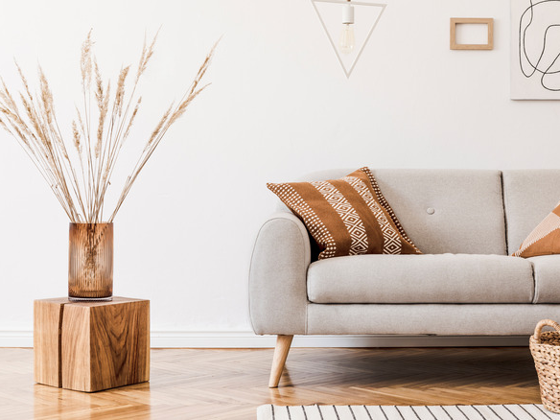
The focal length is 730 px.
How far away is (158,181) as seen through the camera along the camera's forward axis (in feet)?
12.1

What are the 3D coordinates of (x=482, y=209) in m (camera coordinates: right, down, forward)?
(0.90, 0.00, 3.23)

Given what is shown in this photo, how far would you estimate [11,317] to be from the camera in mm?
3676

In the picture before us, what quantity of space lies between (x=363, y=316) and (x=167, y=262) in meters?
1.40

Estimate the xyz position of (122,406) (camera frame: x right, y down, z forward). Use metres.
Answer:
(-0.51, 0.64, 2.43)

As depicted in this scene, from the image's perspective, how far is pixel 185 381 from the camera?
2815 mm

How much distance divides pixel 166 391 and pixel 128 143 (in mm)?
1487

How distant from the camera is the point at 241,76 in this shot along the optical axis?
368 cm

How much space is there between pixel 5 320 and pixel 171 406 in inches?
63.5

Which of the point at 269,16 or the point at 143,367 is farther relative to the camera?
the point at 269,16

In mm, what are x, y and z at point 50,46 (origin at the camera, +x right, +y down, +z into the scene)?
(-1137, -811, 3700)

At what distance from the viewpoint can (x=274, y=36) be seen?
3.68 metres

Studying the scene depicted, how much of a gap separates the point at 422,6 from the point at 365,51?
363 mm

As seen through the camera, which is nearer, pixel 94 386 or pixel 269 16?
pixel 94 386

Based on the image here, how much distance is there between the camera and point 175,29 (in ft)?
12.1

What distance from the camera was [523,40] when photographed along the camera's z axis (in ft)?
11.8

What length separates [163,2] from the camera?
3681 mm

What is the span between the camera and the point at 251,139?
3.68 meters

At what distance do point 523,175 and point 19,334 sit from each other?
2522mm

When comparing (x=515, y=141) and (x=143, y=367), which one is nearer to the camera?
(x=143, y=367)

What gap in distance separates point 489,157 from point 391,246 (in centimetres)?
100
